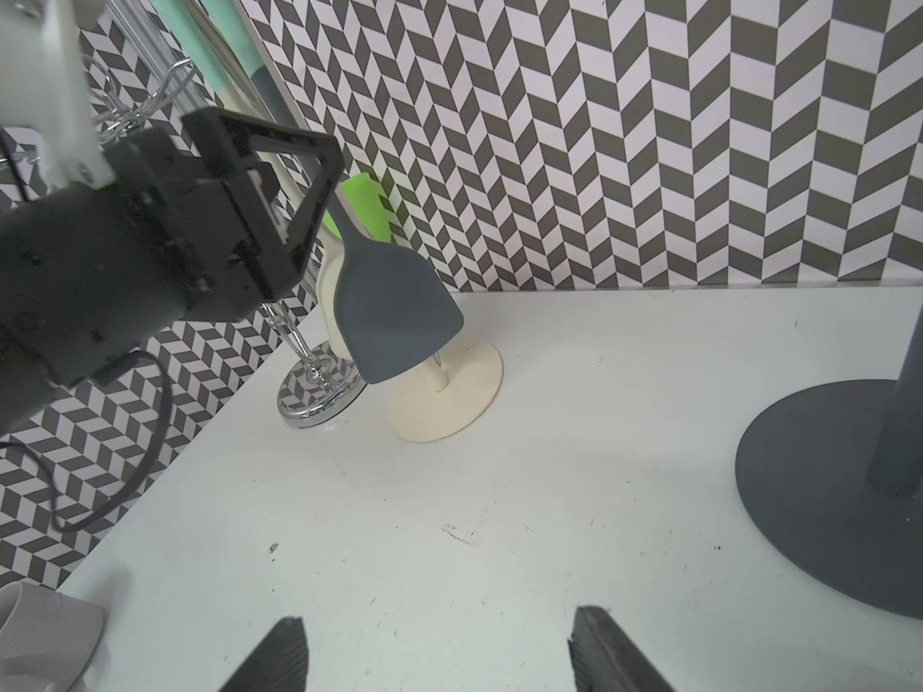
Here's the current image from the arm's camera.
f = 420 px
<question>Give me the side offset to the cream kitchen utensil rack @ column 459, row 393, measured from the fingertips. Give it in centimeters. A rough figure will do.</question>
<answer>right by 5</answer>
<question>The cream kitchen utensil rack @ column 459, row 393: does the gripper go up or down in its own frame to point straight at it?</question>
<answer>down</answer>
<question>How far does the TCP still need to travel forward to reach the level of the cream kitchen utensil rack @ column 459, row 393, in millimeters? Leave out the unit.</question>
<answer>321</answer>
